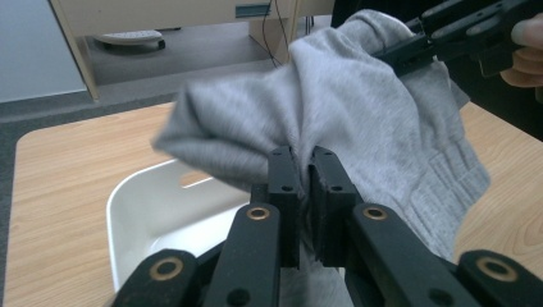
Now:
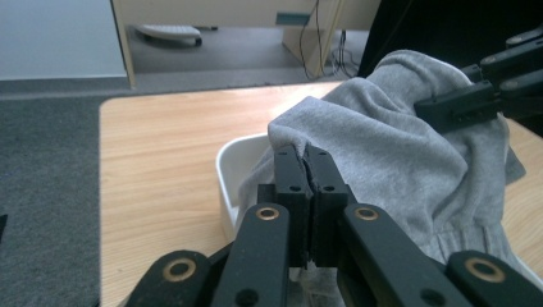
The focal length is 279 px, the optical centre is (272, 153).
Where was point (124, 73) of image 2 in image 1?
[84, 87]
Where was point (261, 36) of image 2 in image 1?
[227, 30]
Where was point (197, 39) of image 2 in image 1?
[160, 41]
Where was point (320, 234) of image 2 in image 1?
on the gripper
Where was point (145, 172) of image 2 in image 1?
[63, 210]
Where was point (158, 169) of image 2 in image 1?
[78, 205]
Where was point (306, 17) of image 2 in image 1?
[266, 6]
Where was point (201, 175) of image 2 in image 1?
hidden
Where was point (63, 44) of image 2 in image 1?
[10, 64]
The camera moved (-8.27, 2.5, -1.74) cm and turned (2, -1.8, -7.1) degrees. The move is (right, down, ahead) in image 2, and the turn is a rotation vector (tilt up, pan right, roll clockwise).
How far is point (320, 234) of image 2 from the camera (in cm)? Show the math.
Match in image 1: it moves with the camera, so can't triangulate
Depth by eye: about 8.1 cm
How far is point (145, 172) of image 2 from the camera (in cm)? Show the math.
Match in image 1: (63, 210)
Lens distortion: small
Corrected for the turn = (63, 210) rotated by (-2, 1.8, 7.1) degrees = (69, 193)
Shift in x = 69 - 145 = -76 px
Pixels from centre = 69 - 272 = -203 px
Depth = (focal length * move right - pixels from centre * move ahead) / shift = (279 * (-8.27) - (-203) * (-1.74)) / (-76) = (-2307.33 - 353.22) / (-76) = -2660.55 / (-76) = 35.0 cm
